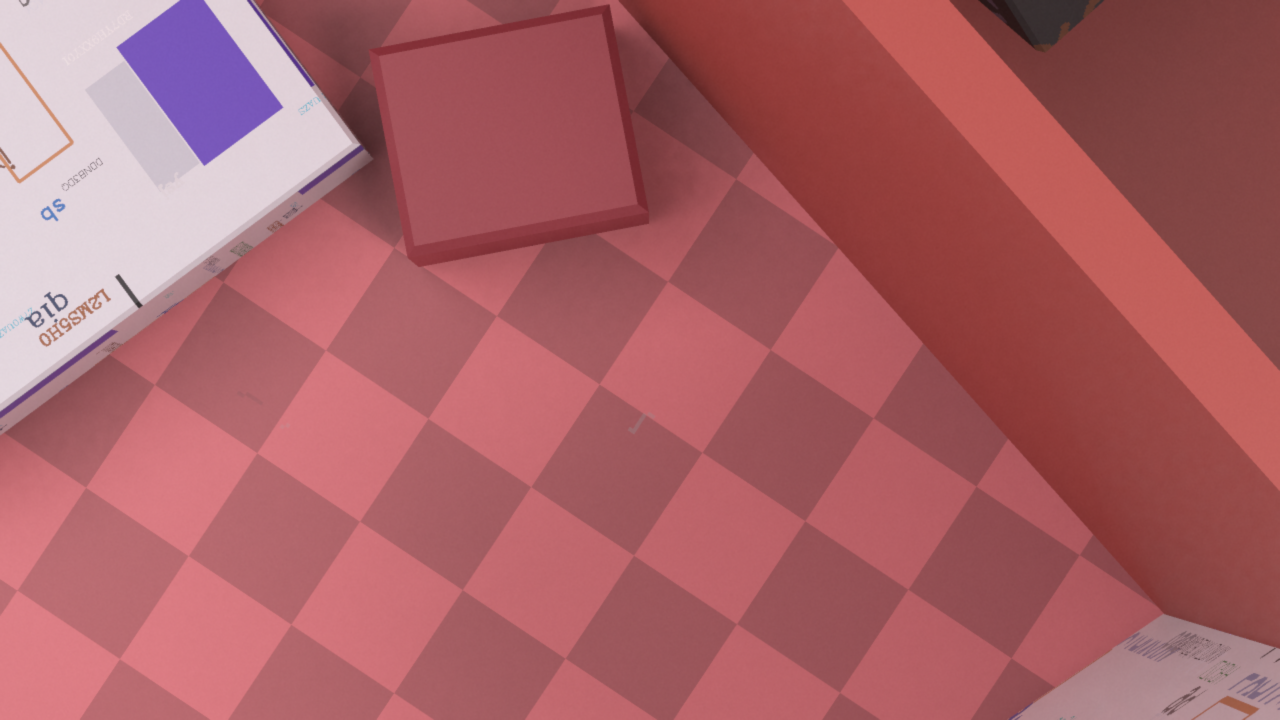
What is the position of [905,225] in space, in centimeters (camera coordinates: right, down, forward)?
(3.4, -1.7, 47.9)

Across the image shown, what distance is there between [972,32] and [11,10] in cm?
23.1

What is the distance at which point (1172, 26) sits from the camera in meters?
0.588

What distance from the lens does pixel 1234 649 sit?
1.651ft

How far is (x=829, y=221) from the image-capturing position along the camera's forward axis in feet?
1.863

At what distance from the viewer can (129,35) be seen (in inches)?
22.14

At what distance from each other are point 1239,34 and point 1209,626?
0.101m

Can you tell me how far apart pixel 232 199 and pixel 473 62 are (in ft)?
0.135

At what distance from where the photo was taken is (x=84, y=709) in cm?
58.8

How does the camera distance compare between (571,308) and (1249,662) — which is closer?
(1249,662)

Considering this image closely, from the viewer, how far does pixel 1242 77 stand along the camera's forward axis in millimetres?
587

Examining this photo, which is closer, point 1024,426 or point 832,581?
point 1024,426

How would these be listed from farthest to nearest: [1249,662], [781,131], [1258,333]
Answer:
[1258,333] → [781,131] → [1249,662]

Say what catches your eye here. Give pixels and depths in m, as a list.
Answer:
- block (509,136): 0.560 m

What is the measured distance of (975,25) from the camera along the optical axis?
1.928 feet

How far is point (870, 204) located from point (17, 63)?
14.1 cm

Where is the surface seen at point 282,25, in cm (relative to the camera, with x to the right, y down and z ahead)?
(-5.6, -5.2, 59.1)

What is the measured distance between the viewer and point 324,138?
0.562 m
